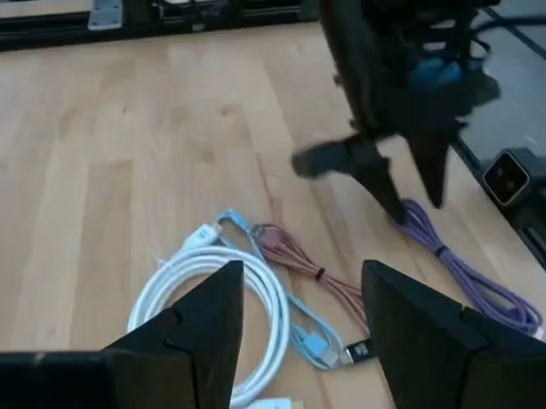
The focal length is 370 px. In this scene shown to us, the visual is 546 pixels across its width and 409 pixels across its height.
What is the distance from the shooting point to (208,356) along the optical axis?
0.07 m

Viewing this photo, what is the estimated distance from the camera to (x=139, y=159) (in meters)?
0.42

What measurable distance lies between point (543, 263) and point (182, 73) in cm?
49.5

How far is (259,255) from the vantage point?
1.115 feet

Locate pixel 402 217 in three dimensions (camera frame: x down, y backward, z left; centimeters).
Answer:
(1.2, -33.8, -11.8)

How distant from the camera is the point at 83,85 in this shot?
51.2cm

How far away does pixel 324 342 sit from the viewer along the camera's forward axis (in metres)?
0.28

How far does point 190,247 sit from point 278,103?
250 mm

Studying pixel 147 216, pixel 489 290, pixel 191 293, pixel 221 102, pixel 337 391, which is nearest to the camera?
pixel 191 293

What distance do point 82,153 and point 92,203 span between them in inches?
3.26

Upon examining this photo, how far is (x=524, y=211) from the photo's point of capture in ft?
1.20

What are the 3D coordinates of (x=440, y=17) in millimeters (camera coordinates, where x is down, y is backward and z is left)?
(-131, -259, -117)

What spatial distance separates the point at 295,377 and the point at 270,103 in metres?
0.34

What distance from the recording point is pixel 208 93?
505 millimetres

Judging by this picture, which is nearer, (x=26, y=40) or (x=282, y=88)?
(x=282, y=88)

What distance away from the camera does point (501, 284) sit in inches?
13.03

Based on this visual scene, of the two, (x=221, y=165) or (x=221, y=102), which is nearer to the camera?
(x=221, y=165)

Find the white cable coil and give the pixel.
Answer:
(266, 286)
